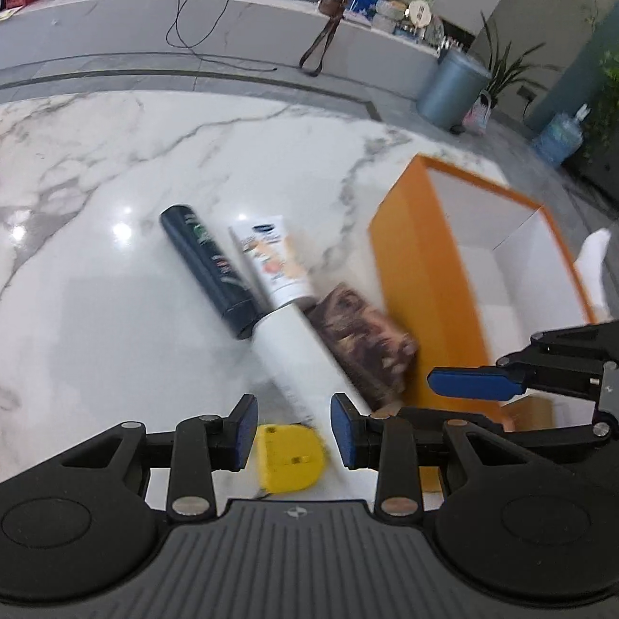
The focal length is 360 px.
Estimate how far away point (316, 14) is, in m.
1.129
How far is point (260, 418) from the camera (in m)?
0.270
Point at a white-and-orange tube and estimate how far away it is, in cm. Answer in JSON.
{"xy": [271, 257], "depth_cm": 31.3}
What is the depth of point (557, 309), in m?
0.344
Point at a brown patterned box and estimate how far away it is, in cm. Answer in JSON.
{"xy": [362, 338], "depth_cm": 27.6}
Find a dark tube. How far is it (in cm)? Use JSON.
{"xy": [209, 267], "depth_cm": 27.5}
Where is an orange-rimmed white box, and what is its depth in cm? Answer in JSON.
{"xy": [419, 267], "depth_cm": 29.5}
